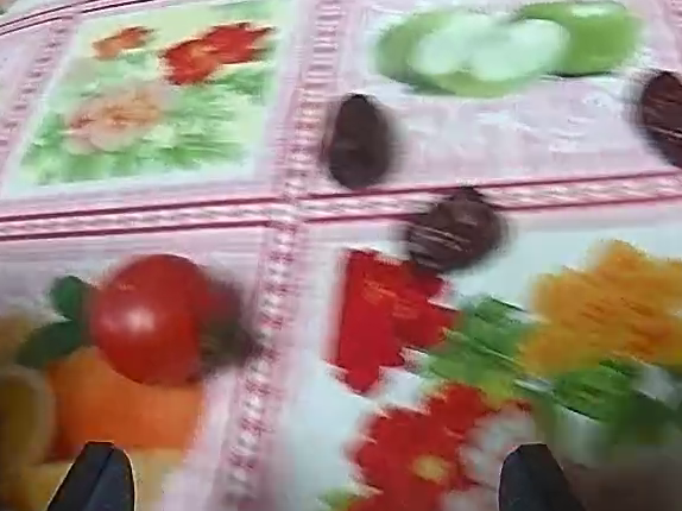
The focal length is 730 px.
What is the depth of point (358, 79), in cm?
22.4
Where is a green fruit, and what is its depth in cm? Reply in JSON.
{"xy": [600, 30], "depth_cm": 20.7}
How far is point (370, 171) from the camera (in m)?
0.193
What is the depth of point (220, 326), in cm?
18.5
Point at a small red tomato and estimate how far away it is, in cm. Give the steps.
Pixel: (165, 319)
Edges: (114, 269), (206, 366)
Size in pixels = √((206 − 114)² + (366 − 269)²) = 134 px
Physical size ≈ 3.1 cm
Depth = focal length × physical size ÷ size in pixels = 730 × 3.1 ÷ 134 = 16.9 cm
